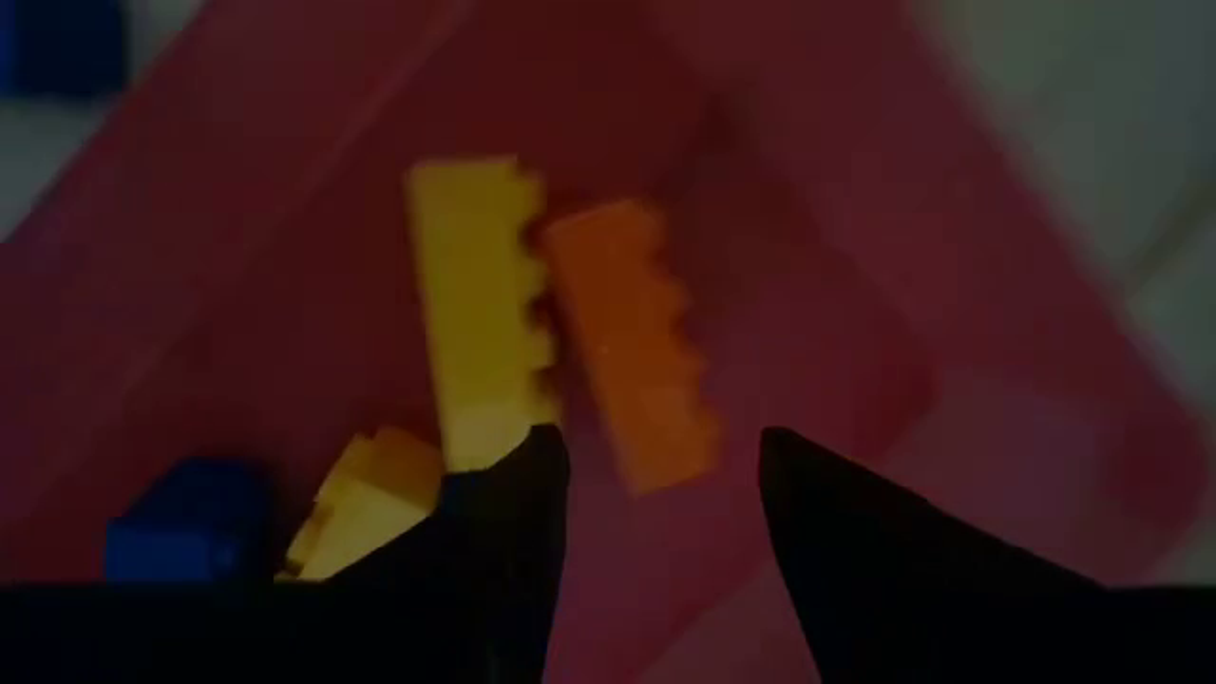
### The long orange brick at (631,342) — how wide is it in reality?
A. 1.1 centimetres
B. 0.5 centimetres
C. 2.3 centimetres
C. 2.3 centimetres

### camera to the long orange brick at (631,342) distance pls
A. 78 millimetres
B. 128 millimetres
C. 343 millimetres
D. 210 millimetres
B. 128 millimetres

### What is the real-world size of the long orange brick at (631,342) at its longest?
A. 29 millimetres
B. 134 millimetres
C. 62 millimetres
C. 62 millimetres

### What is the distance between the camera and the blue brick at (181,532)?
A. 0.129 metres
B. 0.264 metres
A. 0.129 metres

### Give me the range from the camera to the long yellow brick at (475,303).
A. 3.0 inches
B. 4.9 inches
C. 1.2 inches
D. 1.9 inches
B. 4.9 inches

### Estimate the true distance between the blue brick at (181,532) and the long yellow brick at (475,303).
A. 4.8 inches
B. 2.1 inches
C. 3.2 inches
C. 3.2 inches

